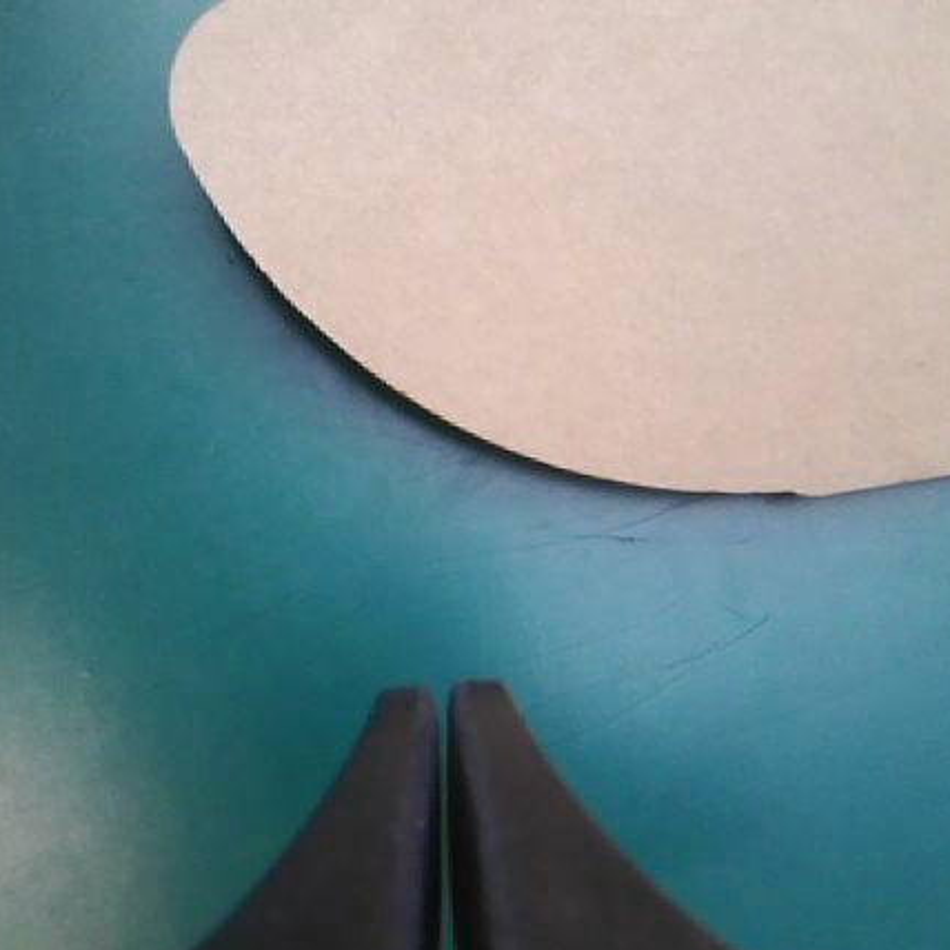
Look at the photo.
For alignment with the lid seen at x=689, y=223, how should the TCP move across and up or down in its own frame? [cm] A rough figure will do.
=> right by 4 centimeters, then up by 5 centimeters
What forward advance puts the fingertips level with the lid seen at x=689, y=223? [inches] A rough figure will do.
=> 3 inches
